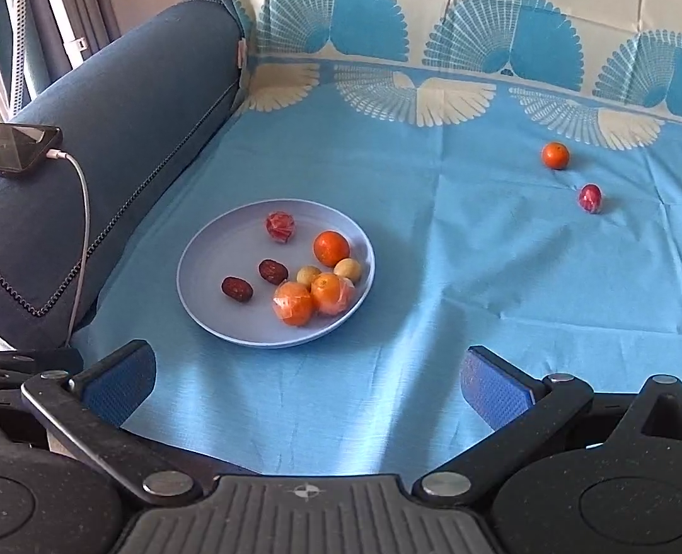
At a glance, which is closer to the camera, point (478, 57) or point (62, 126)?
point (62, 126)

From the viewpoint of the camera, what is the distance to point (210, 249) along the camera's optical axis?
1.627ft

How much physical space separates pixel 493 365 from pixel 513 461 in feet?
0.172

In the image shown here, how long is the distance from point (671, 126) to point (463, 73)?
380 mm

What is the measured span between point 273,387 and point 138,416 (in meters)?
0.128

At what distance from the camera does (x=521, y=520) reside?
0.052m

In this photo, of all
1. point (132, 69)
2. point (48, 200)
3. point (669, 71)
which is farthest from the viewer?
point (669, 71)

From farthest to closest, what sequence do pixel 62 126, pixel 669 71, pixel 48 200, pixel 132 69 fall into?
pixel 669 71, pixel 132 69, pixel 62 126, pixel 48 200

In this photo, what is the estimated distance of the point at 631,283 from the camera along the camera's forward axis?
44.6cm

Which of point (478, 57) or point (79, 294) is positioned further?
point (478, 57)

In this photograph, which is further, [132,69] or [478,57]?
[478,57]

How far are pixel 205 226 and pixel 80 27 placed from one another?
2.123ft

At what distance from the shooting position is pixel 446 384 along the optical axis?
391mm

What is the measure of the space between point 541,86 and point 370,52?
0.976 ft

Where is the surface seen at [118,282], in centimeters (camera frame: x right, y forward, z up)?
(-23.2, 45.6, -0.8)

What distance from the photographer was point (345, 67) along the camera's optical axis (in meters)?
0.751

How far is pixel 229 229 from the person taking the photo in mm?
514

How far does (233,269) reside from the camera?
1.590 ft

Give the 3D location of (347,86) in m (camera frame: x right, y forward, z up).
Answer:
(0.014, 0.743, 0.316)

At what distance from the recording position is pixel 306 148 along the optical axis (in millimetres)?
640

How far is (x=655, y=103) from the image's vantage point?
650 millimetres

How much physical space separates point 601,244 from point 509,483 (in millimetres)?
515

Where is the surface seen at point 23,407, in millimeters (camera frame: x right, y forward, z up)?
(-62, 75, -27)
